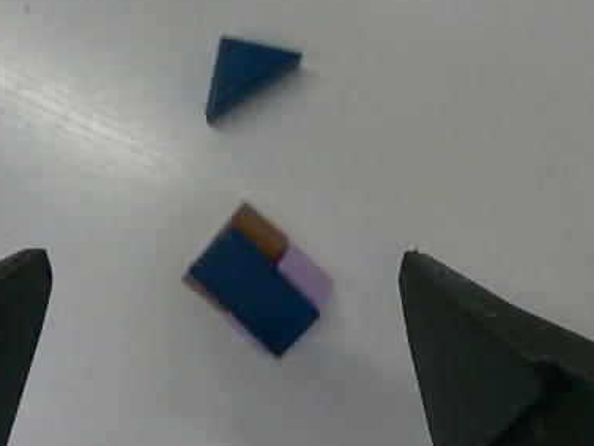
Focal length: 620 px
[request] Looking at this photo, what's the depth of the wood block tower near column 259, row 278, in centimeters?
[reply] 28.4 cm
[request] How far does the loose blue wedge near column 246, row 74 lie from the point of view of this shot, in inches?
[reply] 11.5 in
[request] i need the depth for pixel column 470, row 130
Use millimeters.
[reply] 334 mm
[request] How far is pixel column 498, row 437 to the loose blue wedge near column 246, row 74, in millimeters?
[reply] 228 mm
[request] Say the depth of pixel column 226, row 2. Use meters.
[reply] 0.320 m
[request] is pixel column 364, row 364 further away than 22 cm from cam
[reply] yes
